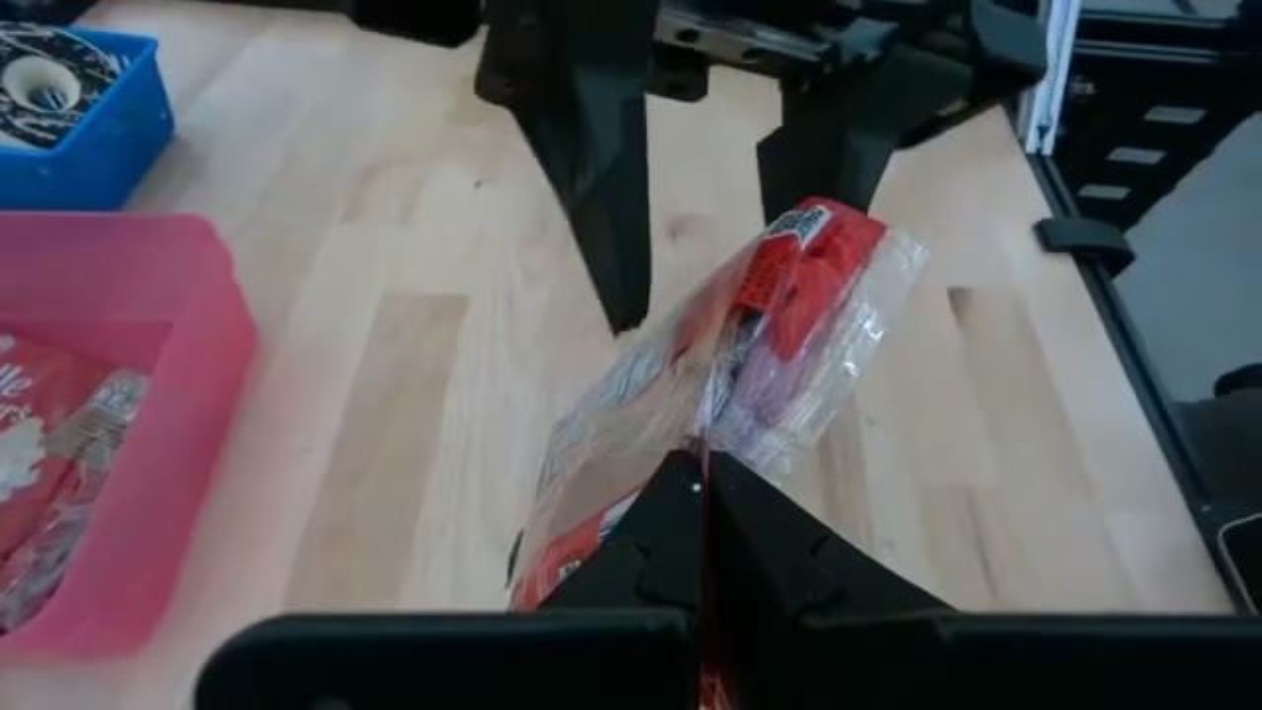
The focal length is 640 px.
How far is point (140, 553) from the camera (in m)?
0.237
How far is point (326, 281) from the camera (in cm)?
35.9
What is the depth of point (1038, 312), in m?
0.378
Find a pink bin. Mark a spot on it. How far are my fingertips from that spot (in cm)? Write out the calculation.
Where the fingertips would meet: pixel (695, 475), depth ≈ 11.0 cm
Pink bin: pixel (121, 288), depth ≈ 29.5 cm
Forward = object depth - fingertip depth = 29.5 - 11.0 = 18.5 cm
Right of the fingertips ≈ -25.1 cm
Down from the fingertips ≈ -5.4 cm
Total distance = sqrt(forward^2 + right^2 + down^2) = sqrt(18.5^2 + (-25.1)^2 + (-5.4)^2) = 31.6 cm
